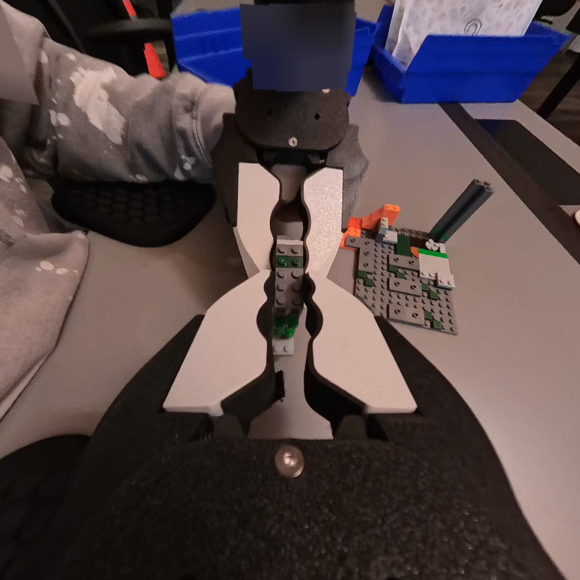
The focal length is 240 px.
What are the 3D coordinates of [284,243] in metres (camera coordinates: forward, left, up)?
(0.148, 0.004, 0.028)

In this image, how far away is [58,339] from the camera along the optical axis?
8.19 inches

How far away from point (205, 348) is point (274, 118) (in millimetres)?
146

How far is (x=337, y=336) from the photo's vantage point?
8.5 cm

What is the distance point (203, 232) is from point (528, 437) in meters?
0.345

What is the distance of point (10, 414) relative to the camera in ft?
0.579

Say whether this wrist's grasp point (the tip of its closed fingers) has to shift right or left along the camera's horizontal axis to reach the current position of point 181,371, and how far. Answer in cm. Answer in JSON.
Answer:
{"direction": "left", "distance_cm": 3.2}

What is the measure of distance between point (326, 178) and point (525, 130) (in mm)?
563

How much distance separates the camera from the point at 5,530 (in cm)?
13.1

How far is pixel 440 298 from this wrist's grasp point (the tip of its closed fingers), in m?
0.180

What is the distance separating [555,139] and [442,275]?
0.462 m

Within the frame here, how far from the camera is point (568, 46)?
3.254 meters

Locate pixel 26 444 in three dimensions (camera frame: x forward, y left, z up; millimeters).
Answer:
(167, 181, -106)

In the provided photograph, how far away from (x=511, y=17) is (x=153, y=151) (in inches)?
26.91

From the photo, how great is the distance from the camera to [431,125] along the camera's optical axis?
45.4cm

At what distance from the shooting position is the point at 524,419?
0.190 metres

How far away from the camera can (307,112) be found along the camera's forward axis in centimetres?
15.4

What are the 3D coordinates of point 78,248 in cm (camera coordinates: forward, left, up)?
(24.3, 21.1, 4.1)

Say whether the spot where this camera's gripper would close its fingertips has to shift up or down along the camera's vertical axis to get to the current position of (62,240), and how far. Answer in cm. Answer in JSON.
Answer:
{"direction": "up", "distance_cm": 3.8}

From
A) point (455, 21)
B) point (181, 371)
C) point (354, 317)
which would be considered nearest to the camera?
point (181, 371)

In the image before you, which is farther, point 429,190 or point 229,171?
point 429,190

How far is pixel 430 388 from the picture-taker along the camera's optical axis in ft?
0.222

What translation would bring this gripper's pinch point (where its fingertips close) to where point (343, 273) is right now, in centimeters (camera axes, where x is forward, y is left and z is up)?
(11.5, -5.6, 0.9)

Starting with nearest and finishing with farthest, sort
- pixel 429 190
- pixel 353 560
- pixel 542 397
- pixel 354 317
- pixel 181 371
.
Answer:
pixel 353 560, pixel 181 371, pixel 354 317, pixel 542 397, pixel 429 190

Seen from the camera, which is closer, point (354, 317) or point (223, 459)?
point (223, 459)

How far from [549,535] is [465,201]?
259 millimetres

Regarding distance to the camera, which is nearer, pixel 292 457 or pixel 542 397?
pixel 292 457
